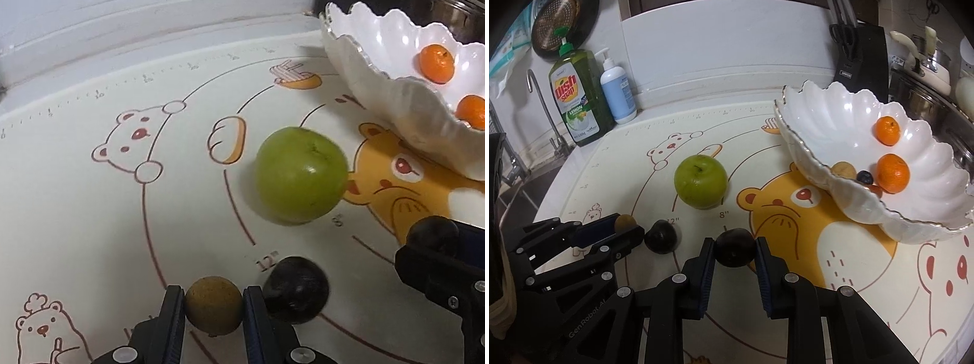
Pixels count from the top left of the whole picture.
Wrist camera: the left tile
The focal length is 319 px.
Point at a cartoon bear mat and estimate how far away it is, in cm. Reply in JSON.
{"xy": [93, 226], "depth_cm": 17.1}
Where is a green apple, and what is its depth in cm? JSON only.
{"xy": [301, 182], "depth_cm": 14.0}
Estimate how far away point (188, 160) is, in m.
0.204
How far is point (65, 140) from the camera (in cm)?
22.6
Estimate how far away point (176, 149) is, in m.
0.212
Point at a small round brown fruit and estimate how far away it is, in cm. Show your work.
Pixel: (213, 305)
Edges: (214, 276), (214, 337)
Span in pixels = 337 - 276 = 61 px
Real span ≈ 2.3 cm
Depth = focal length * real span / span in pixels = 319 * 2.3 / 61 = 12.0 cm
